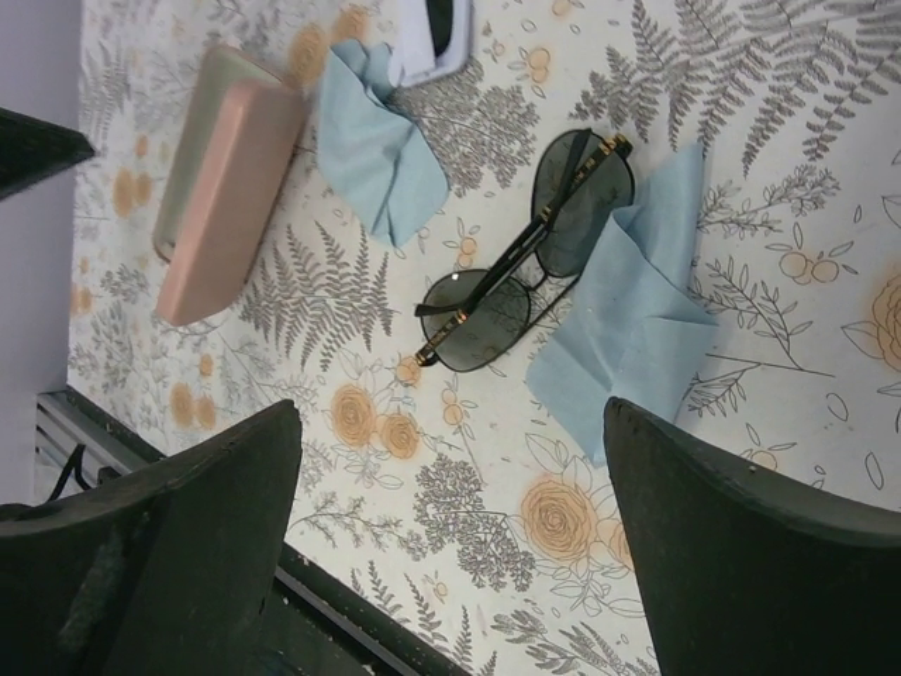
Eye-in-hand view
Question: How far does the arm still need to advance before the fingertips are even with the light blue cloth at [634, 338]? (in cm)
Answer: About 7.2 cm

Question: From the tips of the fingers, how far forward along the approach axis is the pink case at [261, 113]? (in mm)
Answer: About 244 mm

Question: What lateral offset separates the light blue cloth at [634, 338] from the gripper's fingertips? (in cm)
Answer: 7.8 cm right

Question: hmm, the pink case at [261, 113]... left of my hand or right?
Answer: Left

